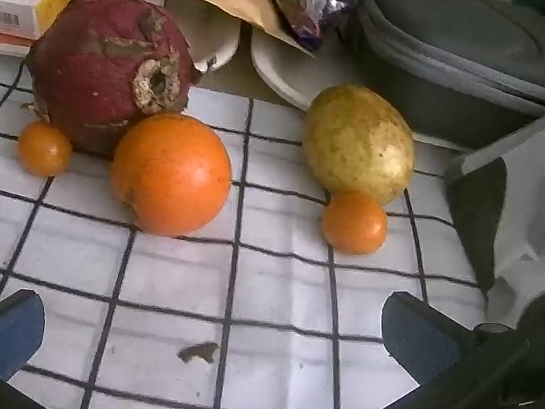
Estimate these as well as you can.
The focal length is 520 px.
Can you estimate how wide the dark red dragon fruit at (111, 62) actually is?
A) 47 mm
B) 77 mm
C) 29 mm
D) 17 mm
B
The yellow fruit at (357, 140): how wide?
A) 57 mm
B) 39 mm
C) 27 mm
A
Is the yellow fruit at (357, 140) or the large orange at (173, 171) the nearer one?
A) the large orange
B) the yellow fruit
A
